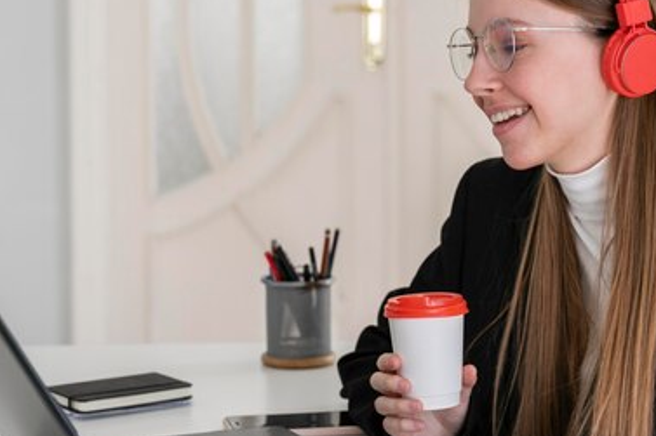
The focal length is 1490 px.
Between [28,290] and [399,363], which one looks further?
[28,290]

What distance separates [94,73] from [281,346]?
219cm

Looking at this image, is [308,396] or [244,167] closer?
[308,396]

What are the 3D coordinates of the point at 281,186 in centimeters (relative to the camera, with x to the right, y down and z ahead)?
(-13, -9, 410)

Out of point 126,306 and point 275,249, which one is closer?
point 275,249

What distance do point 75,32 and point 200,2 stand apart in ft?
1.13

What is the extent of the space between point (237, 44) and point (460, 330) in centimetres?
271

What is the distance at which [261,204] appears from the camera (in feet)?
13.5

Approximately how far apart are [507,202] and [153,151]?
2.31m

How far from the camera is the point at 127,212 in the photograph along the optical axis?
4078 millimetres

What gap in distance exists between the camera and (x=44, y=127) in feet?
13.3

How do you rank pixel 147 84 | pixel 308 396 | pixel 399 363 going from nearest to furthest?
1. pixel 399 363
2. pixel 308 396
3. pixel 147 84

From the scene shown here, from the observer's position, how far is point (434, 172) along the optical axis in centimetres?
411

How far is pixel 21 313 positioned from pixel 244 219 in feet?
2.15

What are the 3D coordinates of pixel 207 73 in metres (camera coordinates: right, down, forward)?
(-0.33, -0.39, 4.07)

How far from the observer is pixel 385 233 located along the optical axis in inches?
162

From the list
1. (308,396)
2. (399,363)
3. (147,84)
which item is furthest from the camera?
(147,84)

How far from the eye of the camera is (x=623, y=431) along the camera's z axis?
153 cm

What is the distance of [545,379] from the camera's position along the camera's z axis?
1.71 m

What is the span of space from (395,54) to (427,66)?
0.09 m

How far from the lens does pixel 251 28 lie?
4054 mm

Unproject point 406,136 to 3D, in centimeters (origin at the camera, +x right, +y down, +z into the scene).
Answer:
(22, -23, 410)

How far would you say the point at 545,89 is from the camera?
1622 millimetres
